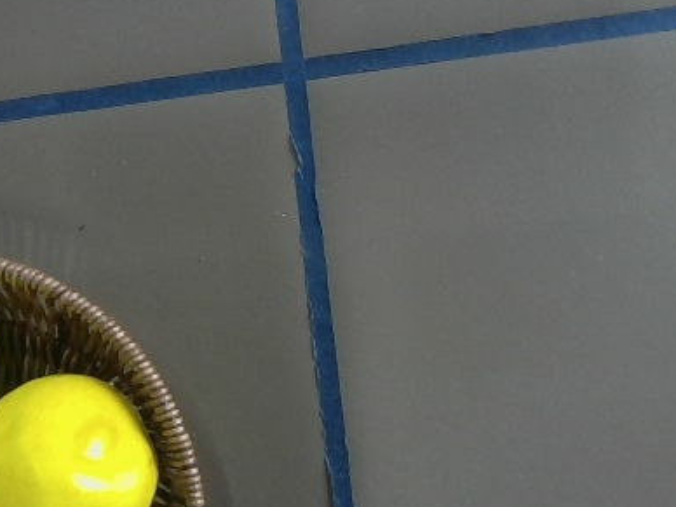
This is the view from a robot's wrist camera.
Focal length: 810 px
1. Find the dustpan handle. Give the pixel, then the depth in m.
Not in frame
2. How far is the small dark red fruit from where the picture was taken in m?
No small dark red fruit visible
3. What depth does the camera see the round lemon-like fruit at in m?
0.311
